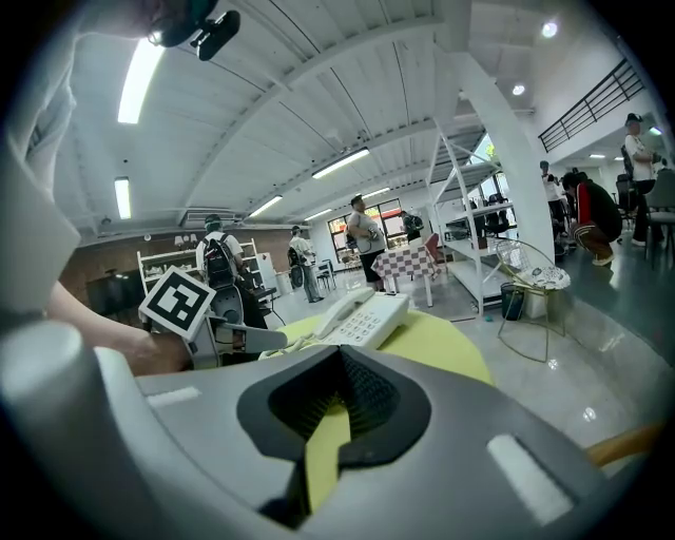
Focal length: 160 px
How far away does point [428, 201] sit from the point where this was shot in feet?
13.4 feet
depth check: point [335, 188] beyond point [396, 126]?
yes
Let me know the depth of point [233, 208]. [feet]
12.1 feet
